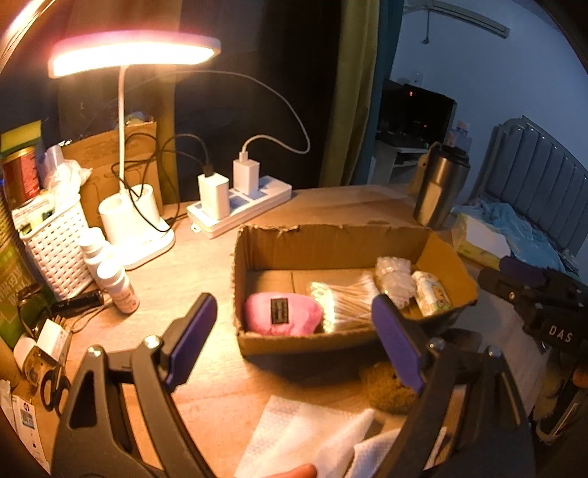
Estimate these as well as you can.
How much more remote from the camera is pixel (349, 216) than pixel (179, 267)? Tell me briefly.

Roughly 14.0 cm farther from the camera.

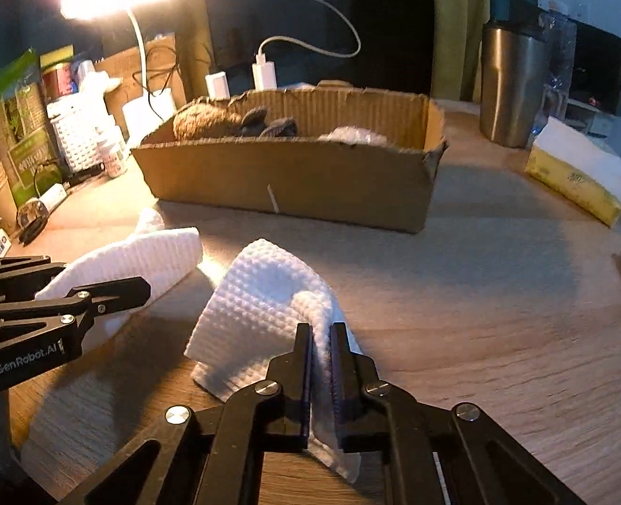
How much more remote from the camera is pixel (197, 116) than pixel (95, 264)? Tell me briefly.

Roughly 10.7 cm farther from the camera.

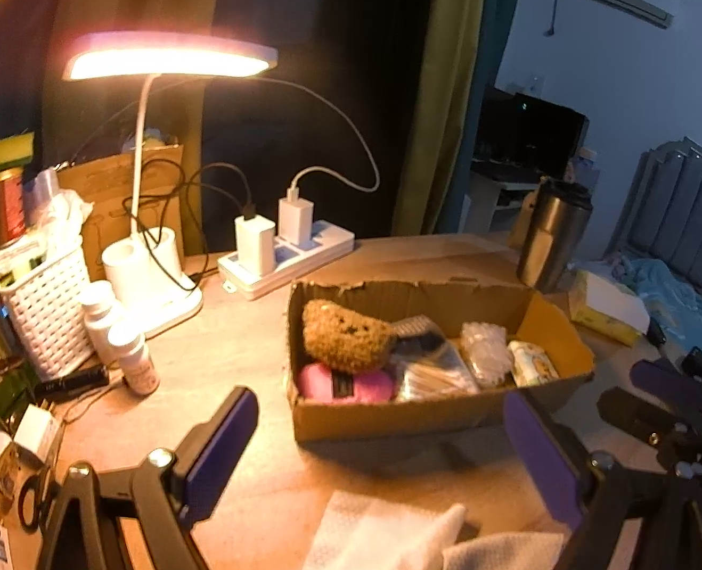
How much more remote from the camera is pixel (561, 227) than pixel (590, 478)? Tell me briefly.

Roughly 32.6 cm farther from the camera.

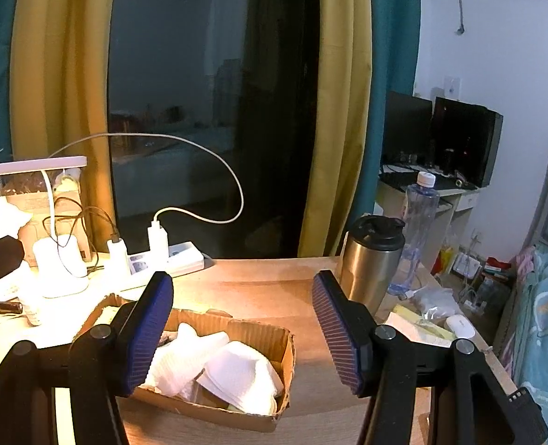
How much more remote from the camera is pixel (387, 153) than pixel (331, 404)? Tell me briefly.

Roughly 108.1 cm farther from the camera.

